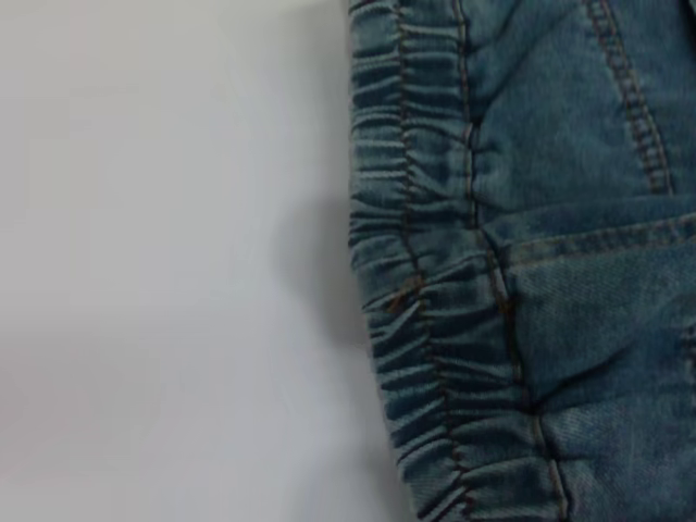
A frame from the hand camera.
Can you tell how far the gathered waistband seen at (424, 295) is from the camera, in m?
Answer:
0.201 m
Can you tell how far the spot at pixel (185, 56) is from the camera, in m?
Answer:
0.247 m
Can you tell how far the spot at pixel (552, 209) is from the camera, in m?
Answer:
0.206 m
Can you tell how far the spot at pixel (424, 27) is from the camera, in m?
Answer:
0.234 m
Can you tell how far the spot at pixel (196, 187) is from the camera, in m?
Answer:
0.229 m
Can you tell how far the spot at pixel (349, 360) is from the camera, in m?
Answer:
0.206 m
